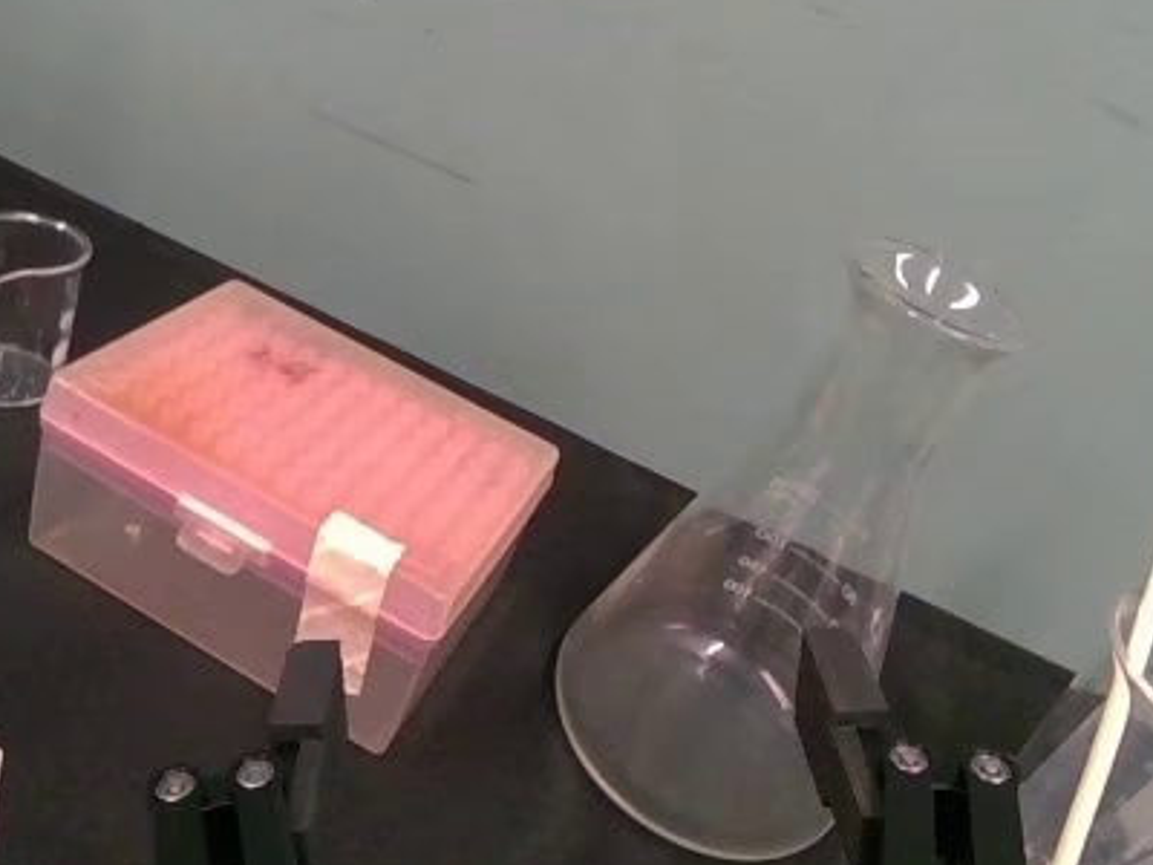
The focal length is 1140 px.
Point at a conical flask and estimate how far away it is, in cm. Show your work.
Position in the image: (681, 661)
Opposite edges: (658, 833), (886, 244)
Span in the image = √((886 − 658)² + (833 − 244)²) = 632 px
Real span ≈ 15.7 cm
Distance from the camera = focal length × real span ÷ span in the image = 1140 × 15.7 ÷ 632 = 28.3 cm
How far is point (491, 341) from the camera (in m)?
0.743
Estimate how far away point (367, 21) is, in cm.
69.6
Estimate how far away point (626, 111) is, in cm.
66.1
